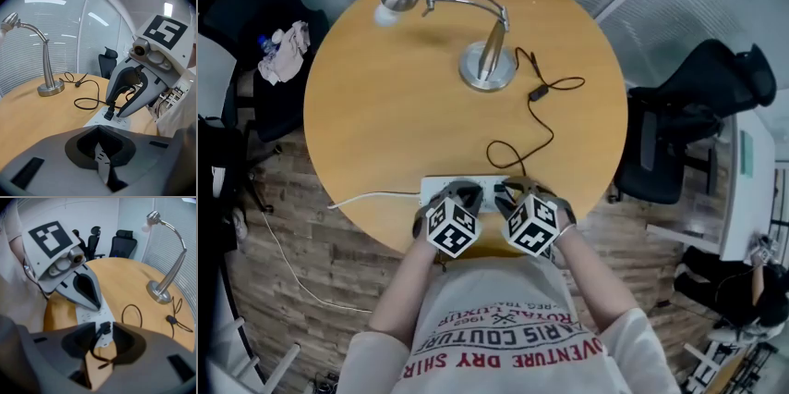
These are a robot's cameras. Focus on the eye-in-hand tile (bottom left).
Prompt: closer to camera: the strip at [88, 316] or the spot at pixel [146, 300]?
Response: strip at [88, 316]

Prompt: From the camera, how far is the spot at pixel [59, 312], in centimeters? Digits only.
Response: 17.8

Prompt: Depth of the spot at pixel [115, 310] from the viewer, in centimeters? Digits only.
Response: 17.9

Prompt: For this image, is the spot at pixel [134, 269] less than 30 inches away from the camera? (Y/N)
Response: Y

